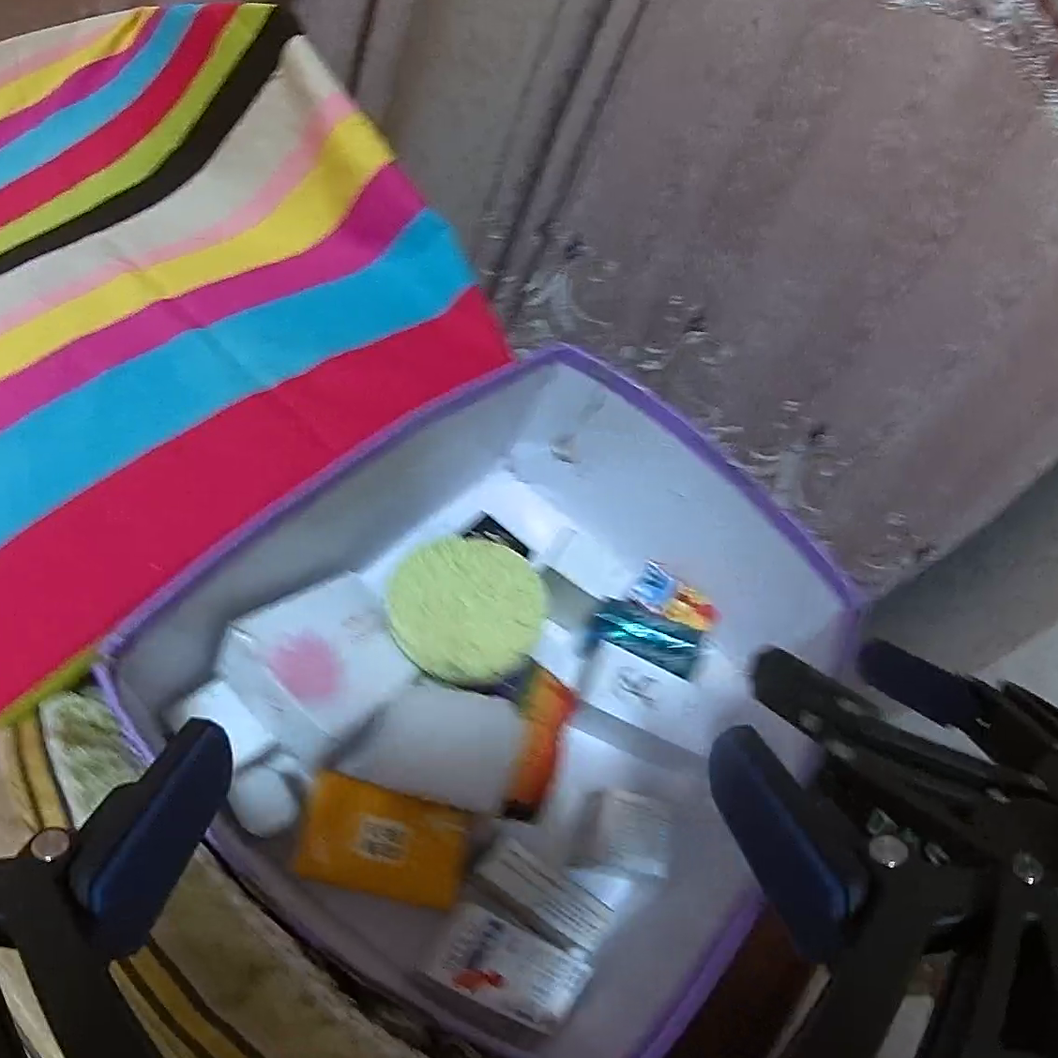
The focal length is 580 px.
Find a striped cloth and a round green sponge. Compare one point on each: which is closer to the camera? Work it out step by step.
Striped cloth: at (91, 287), depth ≈ 26.1 cm
Round green sponge: at (466, 609), depth ≈ 29.0 cm
Depths: 26.1 < 29.0
Closer: striped cloth
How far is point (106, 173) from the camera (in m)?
0.317
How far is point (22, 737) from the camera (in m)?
0.141
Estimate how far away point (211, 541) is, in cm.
20.3
